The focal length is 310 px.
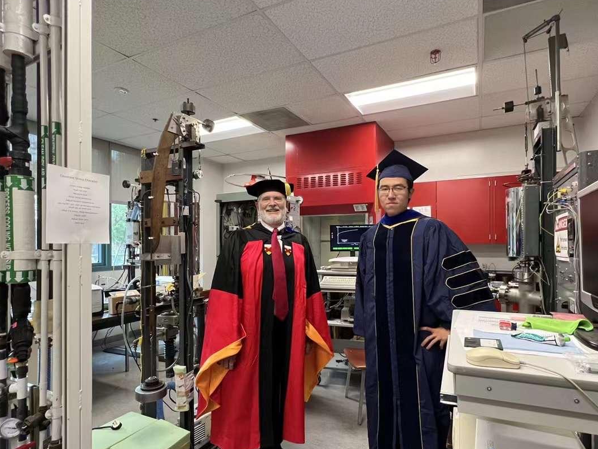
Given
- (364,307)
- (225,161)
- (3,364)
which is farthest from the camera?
(225,161)

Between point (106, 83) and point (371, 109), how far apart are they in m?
2.30

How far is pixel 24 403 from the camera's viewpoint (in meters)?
1.04

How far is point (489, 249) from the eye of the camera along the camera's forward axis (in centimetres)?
344

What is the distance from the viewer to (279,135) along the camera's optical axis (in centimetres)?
389

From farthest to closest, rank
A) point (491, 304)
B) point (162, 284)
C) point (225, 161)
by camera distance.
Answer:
1. point (225, 161)
2. point (162, 284)
3. point (491, 304)

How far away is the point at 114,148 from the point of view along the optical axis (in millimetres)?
4483

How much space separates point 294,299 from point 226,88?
196cm

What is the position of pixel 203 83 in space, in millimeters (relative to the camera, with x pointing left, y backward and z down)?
(755, -2716, -1140)

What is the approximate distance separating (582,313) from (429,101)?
2.28 meters

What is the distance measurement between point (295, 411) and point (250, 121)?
2.82 m

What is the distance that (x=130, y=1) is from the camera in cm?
187

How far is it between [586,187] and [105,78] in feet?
10.5

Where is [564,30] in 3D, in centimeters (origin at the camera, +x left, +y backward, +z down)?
(-173, -190, -125)

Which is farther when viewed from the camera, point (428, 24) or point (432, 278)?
point (428, 24)

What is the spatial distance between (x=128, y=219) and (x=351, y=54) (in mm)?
2085

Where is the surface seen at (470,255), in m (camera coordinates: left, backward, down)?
(-0.81, -1.36, 0.15)

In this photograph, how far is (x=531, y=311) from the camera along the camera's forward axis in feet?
5.37

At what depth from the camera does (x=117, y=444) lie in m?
1.66

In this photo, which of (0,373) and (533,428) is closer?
(533,428)

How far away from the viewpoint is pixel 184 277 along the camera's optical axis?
1.88 m

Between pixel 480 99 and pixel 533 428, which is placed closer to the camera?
pixel 533 428

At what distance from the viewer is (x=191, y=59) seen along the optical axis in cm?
237
